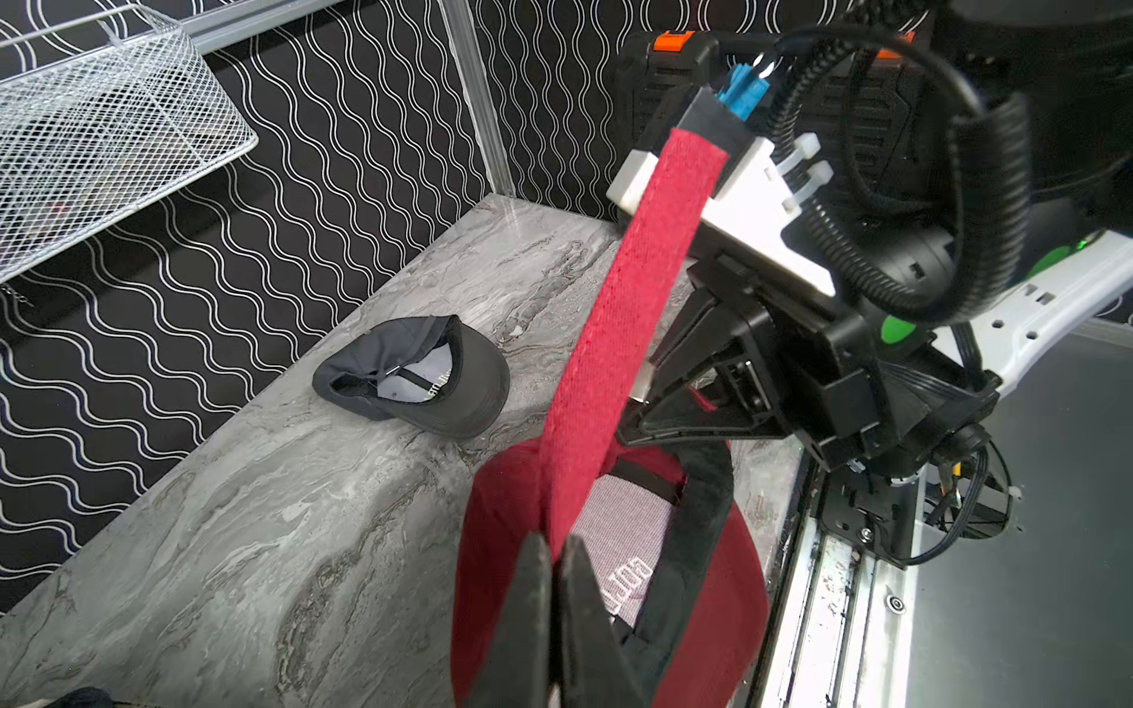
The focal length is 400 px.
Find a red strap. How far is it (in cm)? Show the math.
Pixel: (647, 252)
Edges: (583, 330), (645, 355)
Span in pixels = sqrt((645 - 583)^2 + (355 - 330)^2) = 67 px
Actual span: about 1.6 cm
Depth = focal length * actual span / span in pixels = 400 * 1.6 / 67 = 9.6 cm
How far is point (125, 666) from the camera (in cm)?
40.2
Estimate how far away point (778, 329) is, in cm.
17.6
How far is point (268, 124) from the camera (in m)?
0.546
